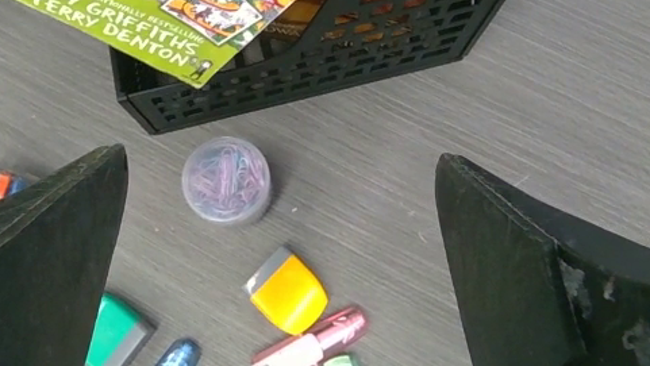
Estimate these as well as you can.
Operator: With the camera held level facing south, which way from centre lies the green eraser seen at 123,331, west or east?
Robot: east
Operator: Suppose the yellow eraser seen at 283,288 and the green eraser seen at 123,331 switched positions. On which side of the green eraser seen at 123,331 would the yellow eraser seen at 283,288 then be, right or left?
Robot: left
